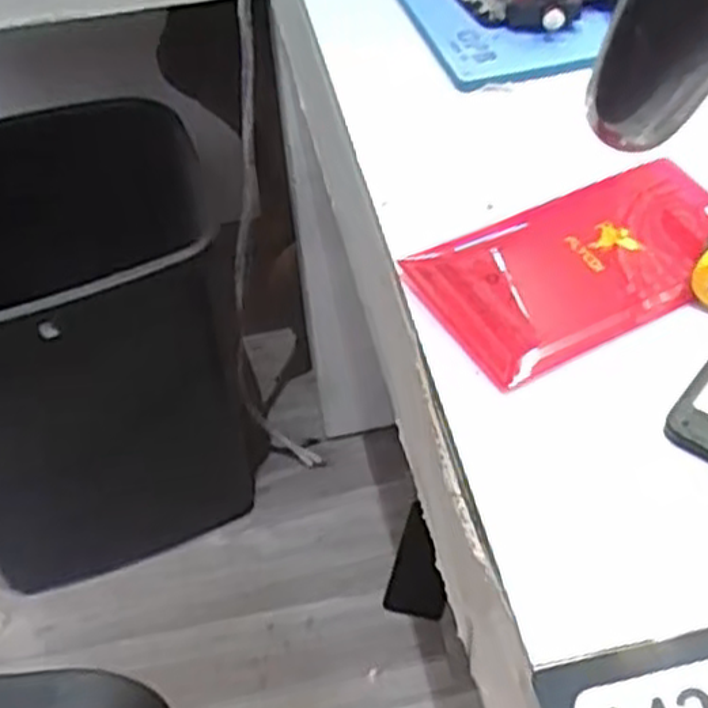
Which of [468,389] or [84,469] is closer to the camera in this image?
[468,389]

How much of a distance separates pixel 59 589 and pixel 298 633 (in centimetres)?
30.2

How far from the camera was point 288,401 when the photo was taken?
4.695 feet

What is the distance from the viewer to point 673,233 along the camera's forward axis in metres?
0.45

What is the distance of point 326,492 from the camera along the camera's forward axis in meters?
1.31

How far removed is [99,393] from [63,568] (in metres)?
0.26

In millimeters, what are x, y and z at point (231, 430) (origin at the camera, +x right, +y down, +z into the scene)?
(-170, 106, 1341)

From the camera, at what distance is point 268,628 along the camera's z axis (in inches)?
46.00

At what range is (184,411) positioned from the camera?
1.26 metres

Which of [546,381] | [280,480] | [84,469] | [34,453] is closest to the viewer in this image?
[546,381]

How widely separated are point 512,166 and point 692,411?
38.5 cm

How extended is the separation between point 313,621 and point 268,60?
0.66 m

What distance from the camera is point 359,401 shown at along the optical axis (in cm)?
130.1

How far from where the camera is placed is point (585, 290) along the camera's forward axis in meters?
0.43

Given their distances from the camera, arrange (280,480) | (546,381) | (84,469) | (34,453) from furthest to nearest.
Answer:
(280,480), (84,469), (34,453), (546,381)

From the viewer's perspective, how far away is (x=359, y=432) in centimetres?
133.1

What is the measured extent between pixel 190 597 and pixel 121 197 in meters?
0.50

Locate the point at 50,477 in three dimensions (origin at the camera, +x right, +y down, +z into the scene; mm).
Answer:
(-350, 143, 1117)

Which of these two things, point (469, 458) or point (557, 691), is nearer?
point (557, 691)

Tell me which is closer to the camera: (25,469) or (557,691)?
(557,691)

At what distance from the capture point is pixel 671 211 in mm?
460

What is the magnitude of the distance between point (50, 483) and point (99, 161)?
375 millimetres

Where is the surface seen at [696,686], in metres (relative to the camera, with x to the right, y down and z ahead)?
(0.111, 0.108, 0.305)
